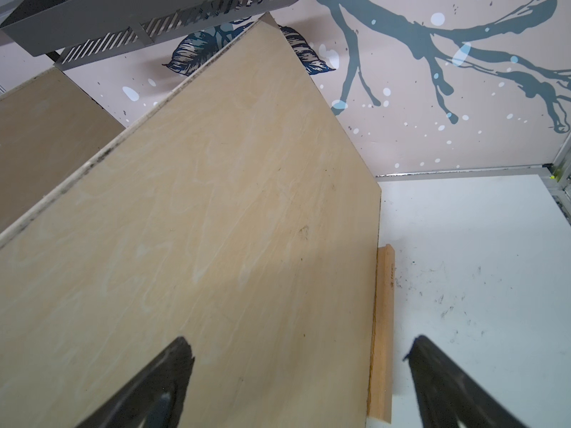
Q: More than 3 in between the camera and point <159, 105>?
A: Yes.
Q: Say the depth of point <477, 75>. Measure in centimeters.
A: 36.7 cm.
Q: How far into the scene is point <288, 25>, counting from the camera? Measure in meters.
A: 0.395 m.
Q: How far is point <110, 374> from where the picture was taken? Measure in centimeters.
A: 11.1 cm.
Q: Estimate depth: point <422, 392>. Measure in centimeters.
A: 8.4 cm.
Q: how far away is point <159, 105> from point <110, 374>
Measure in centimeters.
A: 13.8 cm.
